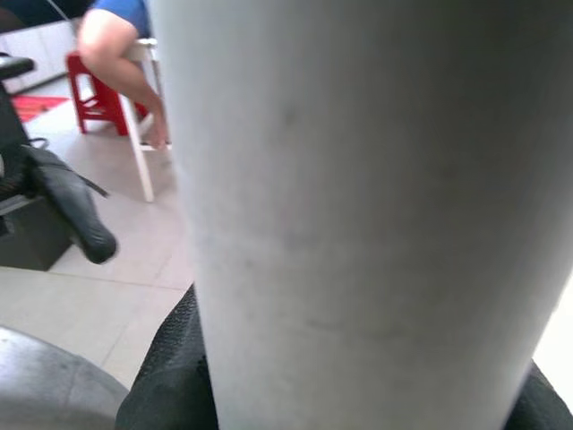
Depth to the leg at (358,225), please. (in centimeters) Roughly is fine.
Roughly 5 centimeters.
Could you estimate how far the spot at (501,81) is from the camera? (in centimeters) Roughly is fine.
4 centimeters or so.
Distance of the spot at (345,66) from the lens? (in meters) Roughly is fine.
It's roughly 0.04 meters from the lens.
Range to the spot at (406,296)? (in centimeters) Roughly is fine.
Roughly 5 centimeters.
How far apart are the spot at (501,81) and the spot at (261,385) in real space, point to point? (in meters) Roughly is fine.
Just about 0.06 meters.
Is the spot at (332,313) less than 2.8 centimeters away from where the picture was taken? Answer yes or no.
No
